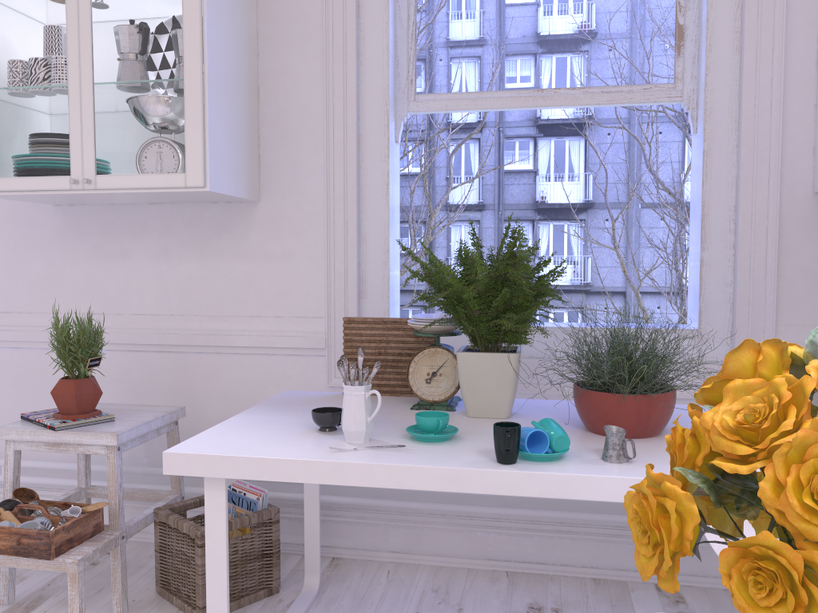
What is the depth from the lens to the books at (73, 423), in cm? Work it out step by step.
Opposite edges: (21, 418), (114, 419)
Physical span across the line of sight: about 28.8 cm
Span in the image = sqrt((114 - 21)^2 + (419 - 418)^2) = 93 px
Focal length: about 710 px
Distance = focal length * physical span / span in the image = 710 * 28.8 / 93 = 219.9 cm
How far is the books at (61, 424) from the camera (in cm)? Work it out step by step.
Opposite edges: (20, 418), (114, 418)
Physical span across the line of sight: about 29.1 cm
Span in the image = 114 - 20 = 94 px
Distance = focal length * physical span / span in the image = 710 * 29.1 / 94 = 219.8 cm
